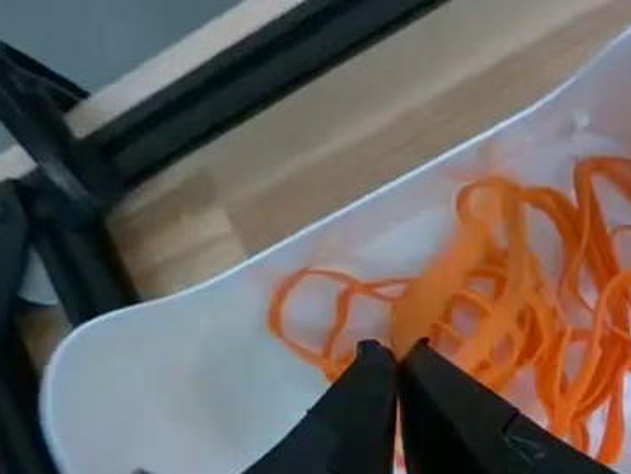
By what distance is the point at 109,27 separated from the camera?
3.942ft

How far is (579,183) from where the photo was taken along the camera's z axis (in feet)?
0.619

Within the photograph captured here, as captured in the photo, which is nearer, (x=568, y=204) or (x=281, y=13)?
(x=568, y=204)

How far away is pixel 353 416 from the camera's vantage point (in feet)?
0.236

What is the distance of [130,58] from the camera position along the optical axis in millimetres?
1185

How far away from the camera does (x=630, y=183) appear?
188 millimetres

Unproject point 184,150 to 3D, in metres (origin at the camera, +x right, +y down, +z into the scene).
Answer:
(-0.051, -0.034, 0.227)

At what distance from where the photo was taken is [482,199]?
194mm

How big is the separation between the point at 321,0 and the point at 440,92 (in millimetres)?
54

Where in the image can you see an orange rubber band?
(414,329)

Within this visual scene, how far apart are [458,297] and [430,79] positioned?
0.272 ft

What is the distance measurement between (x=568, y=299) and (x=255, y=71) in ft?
0.454

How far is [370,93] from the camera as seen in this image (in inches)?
8.58

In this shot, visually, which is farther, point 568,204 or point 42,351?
point 42,351

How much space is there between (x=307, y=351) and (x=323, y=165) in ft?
0.230

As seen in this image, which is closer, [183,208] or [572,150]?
[572,150]

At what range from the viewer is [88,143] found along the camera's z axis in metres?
0.216

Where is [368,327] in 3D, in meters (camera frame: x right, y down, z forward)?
(0.020, 0.033, 0.205)
